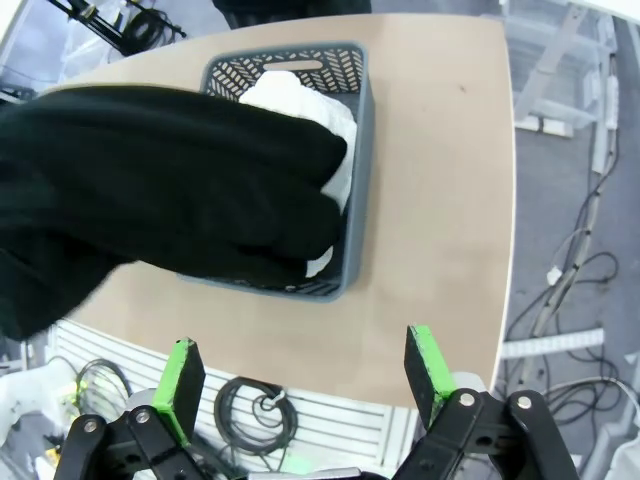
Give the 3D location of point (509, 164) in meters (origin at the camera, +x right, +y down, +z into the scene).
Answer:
(0.259, -0.114, 0.440)

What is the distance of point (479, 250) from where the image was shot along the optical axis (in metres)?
0.447

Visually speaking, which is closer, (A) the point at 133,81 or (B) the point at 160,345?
(B) the point at 160,345

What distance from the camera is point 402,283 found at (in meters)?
0.474

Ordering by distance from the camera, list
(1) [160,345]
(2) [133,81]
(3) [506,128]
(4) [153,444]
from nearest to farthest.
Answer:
(4) [153,444] → (3) [506,128] → (1) [160,345] → (2) [133,81]

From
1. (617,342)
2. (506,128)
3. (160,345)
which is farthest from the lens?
(617,342)

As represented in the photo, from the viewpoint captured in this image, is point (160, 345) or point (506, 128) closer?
point (506, 128)

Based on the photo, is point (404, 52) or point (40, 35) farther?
point (40, 35)

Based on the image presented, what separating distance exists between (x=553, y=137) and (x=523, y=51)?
395 mm

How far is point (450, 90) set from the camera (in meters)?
0.467

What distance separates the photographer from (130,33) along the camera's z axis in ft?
6.051

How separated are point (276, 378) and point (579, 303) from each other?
48.68 inches

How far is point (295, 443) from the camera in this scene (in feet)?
2.130

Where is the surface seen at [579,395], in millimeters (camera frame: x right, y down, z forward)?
(1044, 589, 1105)

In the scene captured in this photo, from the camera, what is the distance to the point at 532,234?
1.212 meters

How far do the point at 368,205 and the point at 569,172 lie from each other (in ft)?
3.845

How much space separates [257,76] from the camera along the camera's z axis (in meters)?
0.480

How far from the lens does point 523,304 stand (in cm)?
120.7

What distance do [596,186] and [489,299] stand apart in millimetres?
1170

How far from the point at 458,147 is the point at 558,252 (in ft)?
3.375

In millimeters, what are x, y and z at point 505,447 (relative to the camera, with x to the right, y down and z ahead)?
(53, 56, 82)

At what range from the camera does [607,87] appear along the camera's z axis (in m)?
1.086

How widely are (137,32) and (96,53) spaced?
0.298 meters
